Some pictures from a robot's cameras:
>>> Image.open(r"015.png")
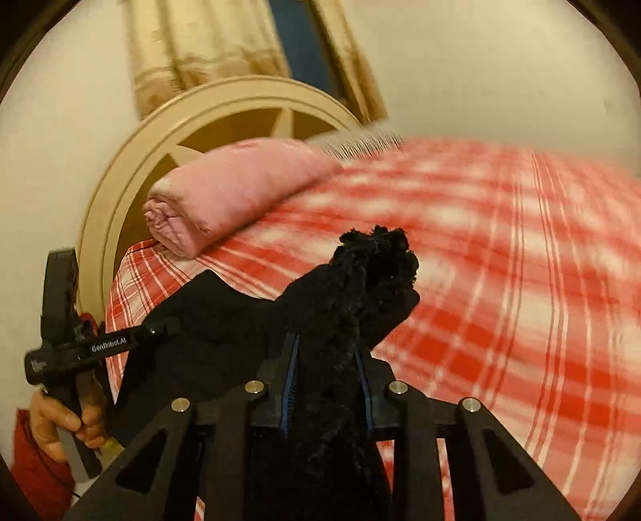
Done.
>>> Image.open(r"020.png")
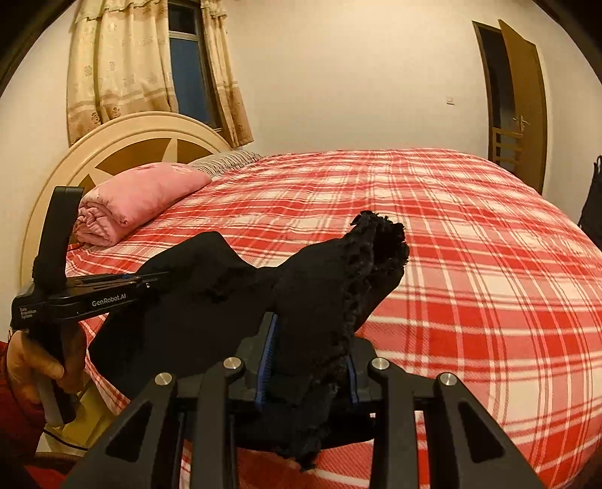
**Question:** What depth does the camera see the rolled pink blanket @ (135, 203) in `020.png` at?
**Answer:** ~0.619 m

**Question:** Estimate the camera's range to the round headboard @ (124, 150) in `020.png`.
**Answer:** ~0.896 m

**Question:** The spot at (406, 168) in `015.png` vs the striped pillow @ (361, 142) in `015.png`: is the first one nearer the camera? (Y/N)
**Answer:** Y

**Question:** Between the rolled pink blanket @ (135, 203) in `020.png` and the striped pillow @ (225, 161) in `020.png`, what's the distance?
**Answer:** ~0.744 m

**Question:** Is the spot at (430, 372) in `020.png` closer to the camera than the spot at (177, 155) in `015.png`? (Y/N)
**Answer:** Y

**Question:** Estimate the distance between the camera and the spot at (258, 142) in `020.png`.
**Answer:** ~1.943 m

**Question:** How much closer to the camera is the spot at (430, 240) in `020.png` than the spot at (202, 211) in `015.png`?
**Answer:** 0.118 m

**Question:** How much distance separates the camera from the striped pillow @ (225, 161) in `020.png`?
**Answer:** ~1.244 m

